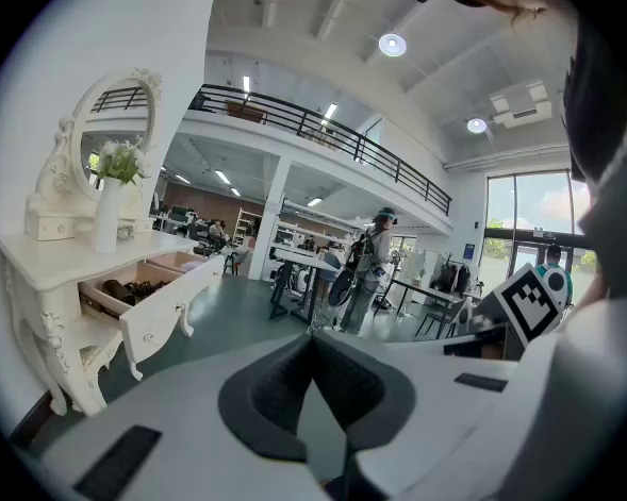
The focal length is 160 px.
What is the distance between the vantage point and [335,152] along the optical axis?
2789 millimetres

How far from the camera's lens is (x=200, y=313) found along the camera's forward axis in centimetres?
132.9

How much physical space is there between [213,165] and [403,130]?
222.82 inches

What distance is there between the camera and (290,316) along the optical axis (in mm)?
1860

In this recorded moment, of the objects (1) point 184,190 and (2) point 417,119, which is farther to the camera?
(1) point 184,190

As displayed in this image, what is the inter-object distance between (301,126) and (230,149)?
1.73 meters

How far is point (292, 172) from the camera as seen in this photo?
11.968ft

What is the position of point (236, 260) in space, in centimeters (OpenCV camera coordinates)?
(-146.4, 18.4, 287.9)

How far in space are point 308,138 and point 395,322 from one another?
3.94 metres

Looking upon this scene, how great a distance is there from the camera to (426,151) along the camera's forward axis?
392.9 centimetres

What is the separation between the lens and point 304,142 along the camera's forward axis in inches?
102.59

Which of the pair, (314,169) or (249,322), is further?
(314,169)

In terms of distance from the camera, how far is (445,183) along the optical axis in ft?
14.18

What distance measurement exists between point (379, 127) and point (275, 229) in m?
3.94

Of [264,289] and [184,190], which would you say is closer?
[264,289]

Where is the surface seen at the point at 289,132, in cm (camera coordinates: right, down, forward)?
(-44.2, -217.2, 252.5)

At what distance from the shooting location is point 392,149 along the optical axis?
140.70 inches
